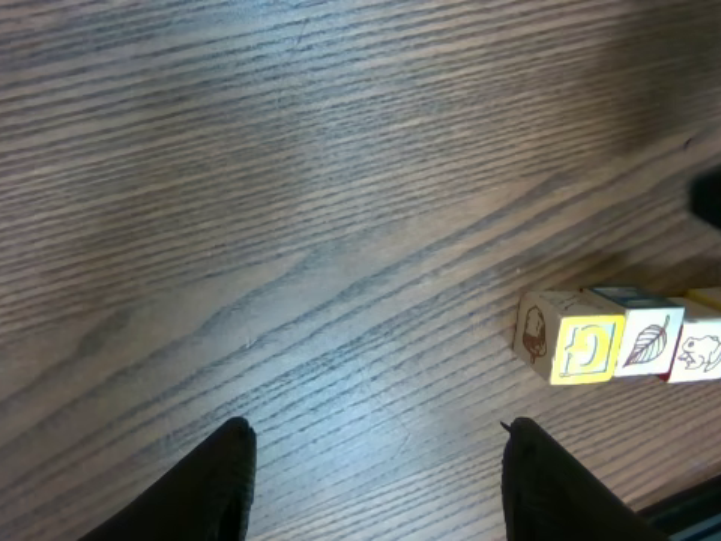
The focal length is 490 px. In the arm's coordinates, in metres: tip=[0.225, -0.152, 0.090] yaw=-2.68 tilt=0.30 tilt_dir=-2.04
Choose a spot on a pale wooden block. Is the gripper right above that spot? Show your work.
Pale wooden block: at (570, 331)
Going straight down, the gripper lands at: (308, 286)
Gap right in the image ≈ 0.098 m
Gap up in the image ≈ -0.016 m
Image right, in the arm's axes = (cos(yaw), sin(yaw)) = (cos(-2.68), sin(-2.68)) = (-0.895, -0.445)
Image up, in the arm's axes = (-sin(yaw), cos(yaw)) = (0.445, -0.895)
Move = gap right * image right + gap up * image up = 0.098 * (-0.895, -0.445) + (-0.016) * (0.445, -0.895) = (-0.095, -0.029) m
New position = tip + move = (0.225, -0.152) + (-0.095, -0.029) = (0.130, -0.181) m
Distance to move = sqrt((-0.095)^2 + (-0.029)^2) = 0.099 m
Lined up (within 0.02 m)? 0.099 >= 0.02, so no
